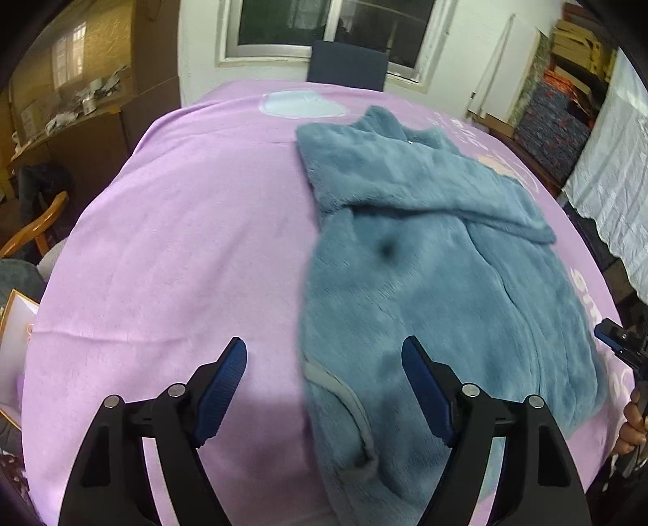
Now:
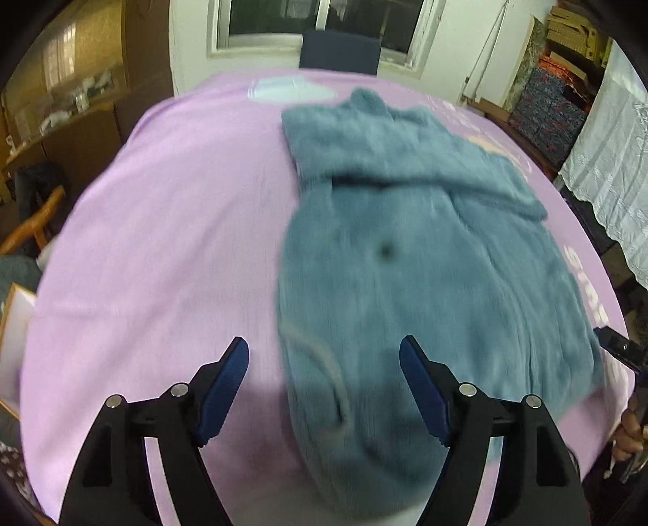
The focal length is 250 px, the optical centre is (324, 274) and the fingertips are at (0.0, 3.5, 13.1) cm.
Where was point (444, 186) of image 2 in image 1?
[461, 214]
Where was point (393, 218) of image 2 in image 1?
[413, 248]
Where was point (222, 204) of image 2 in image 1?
[237, 227]
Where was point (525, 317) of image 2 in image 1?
[536, 346]
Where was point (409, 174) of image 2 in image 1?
[428, 202]
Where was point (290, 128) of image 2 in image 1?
[306, 147]
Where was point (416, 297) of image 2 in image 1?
[436, 330]
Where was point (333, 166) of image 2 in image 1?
[354, 191]
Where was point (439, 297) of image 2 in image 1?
[457, 329]
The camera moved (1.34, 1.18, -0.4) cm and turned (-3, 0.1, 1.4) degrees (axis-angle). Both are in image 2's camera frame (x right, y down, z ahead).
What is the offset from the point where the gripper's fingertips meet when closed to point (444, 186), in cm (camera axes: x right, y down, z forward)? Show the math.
In image 1: (461, 214)
Lens distortion: too large to triangulate
Depth by eye: about 21.0 cm
Right of the camera: about 11.6 cm
Down from the camera: about -8.5 cm
From the fingertips = (right, down, depth) - fingertips = (11.6, -8.5, 21.0) - (0.0, 3.5, 13.1) = (11.6, -12.0, 7.9) cm
If I closed now, would that point be between the fingertips? no
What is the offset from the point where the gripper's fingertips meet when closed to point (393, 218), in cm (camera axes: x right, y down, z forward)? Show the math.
In image 1: (413, 248)
Lens distortion: too large to triangulate
Depth by eye: about 17.0 cm
Right of the camera: about 4.9 cm
Down from the camera: about -4.0 cm
From the fingertips = (right, down, depth) - fingertips = (4.9, -4.0, 17.0) - (0.0, 3.5, 13.1) = (4.9, -7.5, 3.9) cm
If I closed now, would that point be between the fingertips? no
